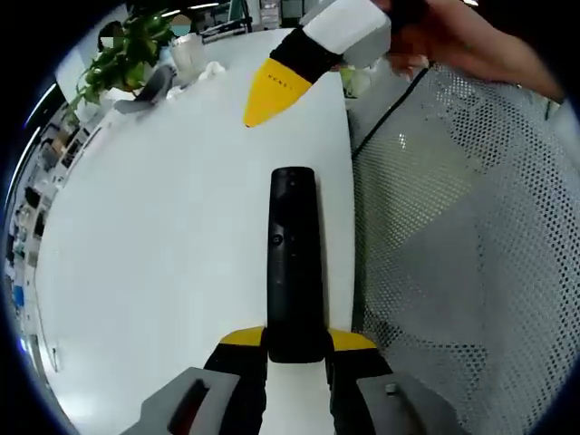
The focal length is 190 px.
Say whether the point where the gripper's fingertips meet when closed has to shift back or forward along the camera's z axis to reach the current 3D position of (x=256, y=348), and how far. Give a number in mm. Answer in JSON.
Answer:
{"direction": "back", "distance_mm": 49}

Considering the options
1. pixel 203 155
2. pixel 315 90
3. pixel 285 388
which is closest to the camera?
pixel 285 388

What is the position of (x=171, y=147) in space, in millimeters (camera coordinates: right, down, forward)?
(-178, -119, 201)

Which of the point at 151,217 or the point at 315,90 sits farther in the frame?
the point at 315,90

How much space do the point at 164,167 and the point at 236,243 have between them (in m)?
0.16

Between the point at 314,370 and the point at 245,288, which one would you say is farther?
the point at 245,288

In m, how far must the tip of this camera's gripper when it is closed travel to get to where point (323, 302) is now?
0.02

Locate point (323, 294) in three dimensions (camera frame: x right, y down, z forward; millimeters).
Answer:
(17, 44, 130)

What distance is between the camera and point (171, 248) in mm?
147

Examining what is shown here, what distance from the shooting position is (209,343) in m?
0.12

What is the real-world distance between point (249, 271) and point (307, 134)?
15.3cm

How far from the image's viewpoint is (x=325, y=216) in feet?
0.50

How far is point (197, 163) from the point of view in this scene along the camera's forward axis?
18.3 centimetres

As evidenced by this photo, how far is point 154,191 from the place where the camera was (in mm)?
174

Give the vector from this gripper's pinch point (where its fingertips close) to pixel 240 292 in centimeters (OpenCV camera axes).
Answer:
(-4.2, -0.7, 0.8)

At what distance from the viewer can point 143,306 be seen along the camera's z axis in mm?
126

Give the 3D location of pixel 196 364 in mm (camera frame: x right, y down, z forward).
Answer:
(-83, 105, 109)

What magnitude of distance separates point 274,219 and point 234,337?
0.08 m

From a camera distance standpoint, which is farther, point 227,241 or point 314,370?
point 227,241

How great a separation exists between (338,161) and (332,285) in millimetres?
115

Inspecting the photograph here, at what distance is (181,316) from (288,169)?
0.15 meters

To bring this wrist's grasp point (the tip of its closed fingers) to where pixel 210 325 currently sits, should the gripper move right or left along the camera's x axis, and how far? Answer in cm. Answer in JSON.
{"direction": "left", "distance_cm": 6.6}

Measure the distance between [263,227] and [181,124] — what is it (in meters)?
0.24

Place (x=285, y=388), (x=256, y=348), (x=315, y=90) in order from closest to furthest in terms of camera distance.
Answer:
(x=256, y=348) → (x=285, y=388) → (x=315, y=90)

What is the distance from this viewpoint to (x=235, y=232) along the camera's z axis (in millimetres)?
150

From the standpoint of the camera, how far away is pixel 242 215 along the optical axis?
0.510 ft

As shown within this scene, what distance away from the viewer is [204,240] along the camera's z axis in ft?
0.49
